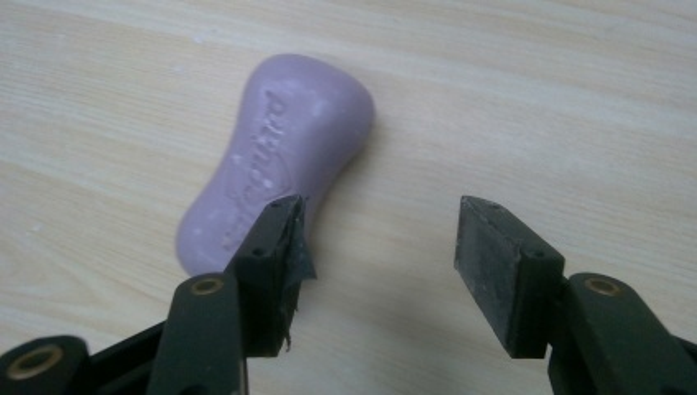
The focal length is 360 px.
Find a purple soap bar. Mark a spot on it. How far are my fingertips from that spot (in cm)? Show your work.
Where the fingertips would meet: at (376, 218), depth ≈ 11.2 cm
Purple soap bar: at (306, 116), depth ≈ 12.1 cm
Ahead = object depth - fingertip depth = 12.1 - 11.2 = 0.9 cm
Right of the fingertips ≈ -2.3 cm
Down from the fingertips ≈ -3.4 cm
Straight-line distance = √(ahead² + right² + down²) = √(0.9² + (-2.3)² + (-3.4)²) = 4.2 cm
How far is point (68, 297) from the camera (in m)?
0.168
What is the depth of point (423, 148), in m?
0.145
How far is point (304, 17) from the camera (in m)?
0.159
